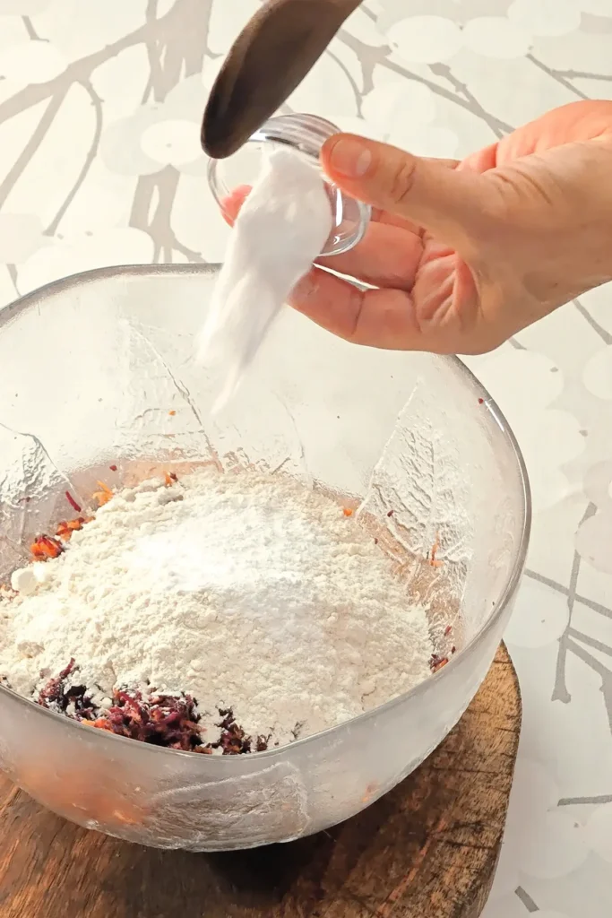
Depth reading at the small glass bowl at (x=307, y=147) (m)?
around 0.534 meters

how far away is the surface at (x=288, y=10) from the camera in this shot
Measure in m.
around 0.474 meters

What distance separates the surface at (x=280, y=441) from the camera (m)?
around 0.637 meters

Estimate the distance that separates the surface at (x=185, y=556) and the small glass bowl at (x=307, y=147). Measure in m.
around 0.158 meters

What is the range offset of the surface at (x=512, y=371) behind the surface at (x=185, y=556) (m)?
around 0.202 meters

